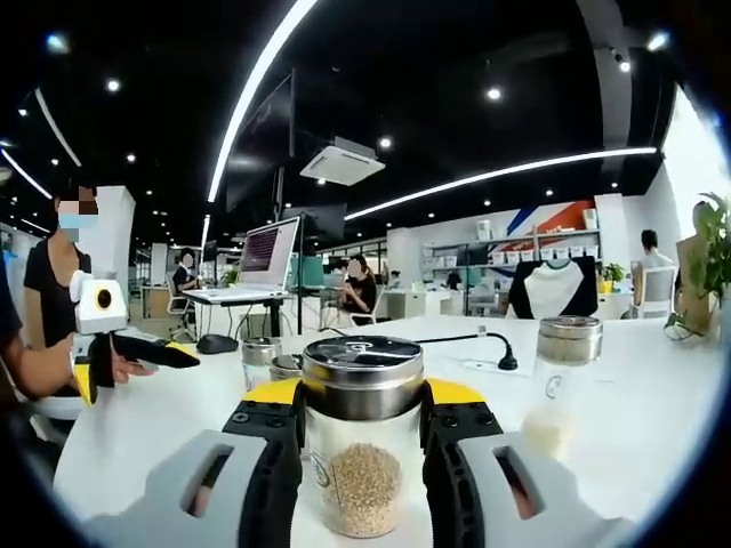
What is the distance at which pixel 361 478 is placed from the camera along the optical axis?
0.077 m

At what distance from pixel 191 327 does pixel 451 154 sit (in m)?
4.906

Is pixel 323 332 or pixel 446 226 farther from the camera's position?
pixel 446 226

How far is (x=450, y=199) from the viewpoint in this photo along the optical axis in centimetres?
500.6

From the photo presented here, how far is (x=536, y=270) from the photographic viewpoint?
2.984ft

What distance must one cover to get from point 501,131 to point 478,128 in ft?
1.248

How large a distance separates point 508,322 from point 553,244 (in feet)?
13.845

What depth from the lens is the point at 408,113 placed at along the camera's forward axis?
253.0cm

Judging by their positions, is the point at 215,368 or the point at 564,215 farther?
the point at 564,215

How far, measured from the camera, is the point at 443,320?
93.4 centimetres

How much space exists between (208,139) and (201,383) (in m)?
3.729

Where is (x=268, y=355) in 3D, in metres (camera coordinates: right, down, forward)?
(-0.094, 0.082, 0.219)

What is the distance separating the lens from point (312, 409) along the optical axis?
0.291ft

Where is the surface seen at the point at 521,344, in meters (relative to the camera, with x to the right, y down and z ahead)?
(0.377, 0.168, 0.469)

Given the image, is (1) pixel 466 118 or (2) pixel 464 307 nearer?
(1) pixel 466 118

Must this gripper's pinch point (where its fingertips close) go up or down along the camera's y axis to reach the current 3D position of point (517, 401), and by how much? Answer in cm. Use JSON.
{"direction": "down", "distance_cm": 10.3}

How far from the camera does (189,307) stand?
2.813m

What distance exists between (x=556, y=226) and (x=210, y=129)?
6167 millimetres

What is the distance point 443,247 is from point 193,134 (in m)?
5.435

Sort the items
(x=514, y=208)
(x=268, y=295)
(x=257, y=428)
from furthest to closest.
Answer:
1. (x=514, y=208)
2. (x=268, y=295)
3. (x=257, y=428)

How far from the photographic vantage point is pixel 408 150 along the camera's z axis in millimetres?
3360

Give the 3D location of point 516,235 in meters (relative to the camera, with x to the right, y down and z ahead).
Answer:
(3.180, -0.787, 4.236)

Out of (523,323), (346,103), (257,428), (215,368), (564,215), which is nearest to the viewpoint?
(257,428)

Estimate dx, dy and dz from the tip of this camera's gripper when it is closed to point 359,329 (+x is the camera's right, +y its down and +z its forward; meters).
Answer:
(-0.024, 0.120, 0.622)

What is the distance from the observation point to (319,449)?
3.40 inches

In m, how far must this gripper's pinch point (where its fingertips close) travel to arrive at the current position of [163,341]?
0.267

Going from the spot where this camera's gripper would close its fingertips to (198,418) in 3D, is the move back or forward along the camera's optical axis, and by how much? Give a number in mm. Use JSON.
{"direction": "forward", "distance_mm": 54}
